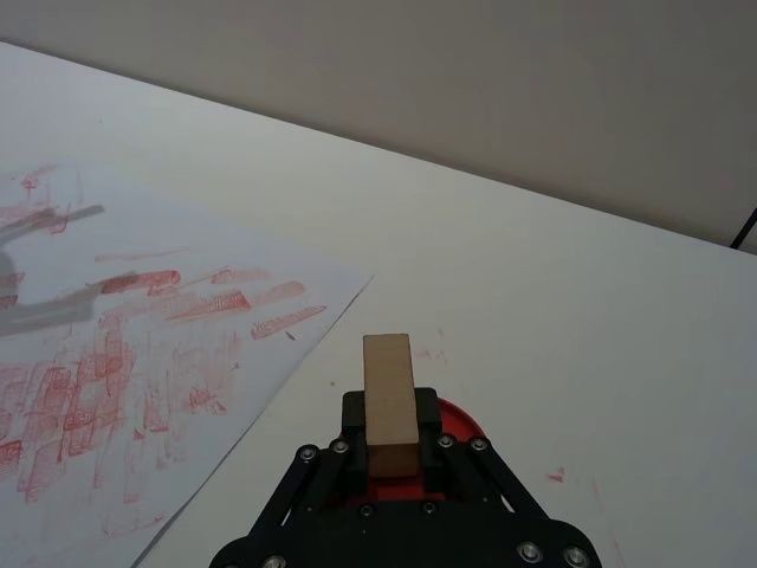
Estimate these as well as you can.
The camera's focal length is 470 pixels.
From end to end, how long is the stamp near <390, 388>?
5 centimetres
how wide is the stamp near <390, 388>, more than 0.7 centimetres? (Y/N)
Y
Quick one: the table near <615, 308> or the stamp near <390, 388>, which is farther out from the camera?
the table
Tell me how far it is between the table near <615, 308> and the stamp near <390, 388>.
18 centimetres
